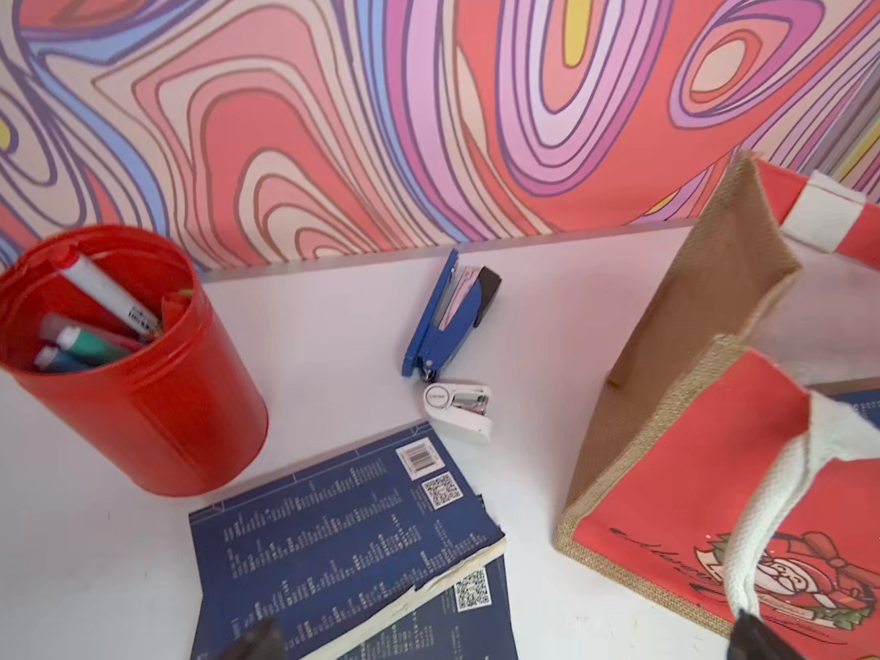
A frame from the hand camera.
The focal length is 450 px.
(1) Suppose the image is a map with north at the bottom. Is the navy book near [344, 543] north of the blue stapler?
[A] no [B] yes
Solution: B
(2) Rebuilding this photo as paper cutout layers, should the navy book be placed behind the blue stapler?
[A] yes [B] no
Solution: B
